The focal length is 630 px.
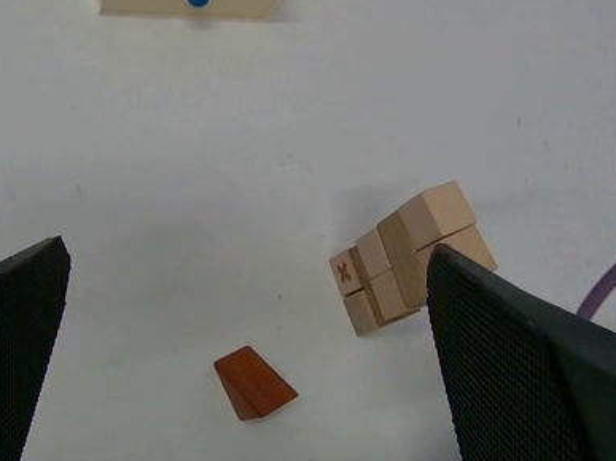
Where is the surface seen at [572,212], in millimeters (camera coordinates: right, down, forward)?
(257, -19, 623)

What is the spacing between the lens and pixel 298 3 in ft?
1.862

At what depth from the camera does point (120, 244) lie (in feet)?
1.407

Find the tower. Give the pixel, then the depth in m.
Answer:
(413, 253), 0.402 m

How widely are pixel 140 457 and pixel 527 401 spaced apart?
0.348 meters

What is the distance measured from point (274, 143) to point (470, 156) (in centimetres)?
19.9

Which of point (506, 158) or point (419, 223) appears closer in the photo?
point (419, 223)

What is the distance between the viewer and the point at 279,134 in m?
0.512

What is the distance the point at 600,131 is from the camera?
685 millimetres

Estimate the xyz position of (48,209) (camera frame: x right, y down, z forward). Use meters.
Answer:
(-0.178, -0.014, 0.415)

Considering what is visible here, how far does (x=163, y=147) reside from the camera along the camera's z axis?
1.528 feet

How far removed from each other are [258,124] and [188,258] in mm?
131

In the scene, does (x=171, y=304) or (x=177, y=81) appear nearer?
(x=171, y=304)

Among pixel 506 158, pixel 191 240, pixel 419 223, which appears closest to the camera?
pixel 419 223

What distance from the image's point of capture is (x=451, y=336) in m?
0.132

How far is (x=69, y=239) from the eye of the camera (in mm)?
416

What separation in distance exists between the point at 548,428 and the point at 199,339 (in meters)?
0.363

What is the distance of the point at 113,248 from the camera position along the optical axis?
426 millimetres
